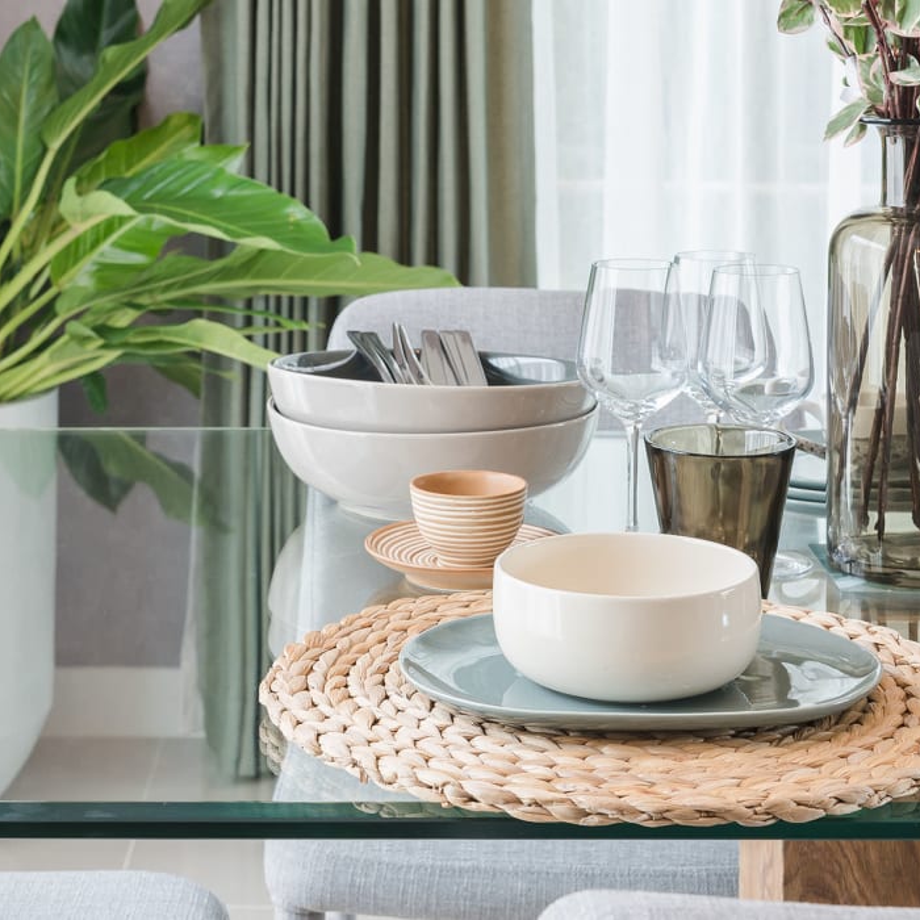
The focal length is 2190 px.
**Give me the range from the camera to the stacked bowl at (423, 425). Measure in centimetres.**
156.6

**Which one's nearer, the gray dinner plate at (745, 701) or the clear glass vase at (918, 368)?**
gray dinner plate

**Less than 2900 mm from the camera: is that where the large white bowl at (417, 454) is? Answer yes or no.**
Yes.

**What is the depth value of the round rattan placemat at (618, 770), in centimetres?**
112.5

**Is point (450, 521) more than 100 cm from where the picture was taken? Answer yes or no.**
Yes.

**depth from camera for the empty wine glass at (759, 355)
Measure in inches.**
56.5

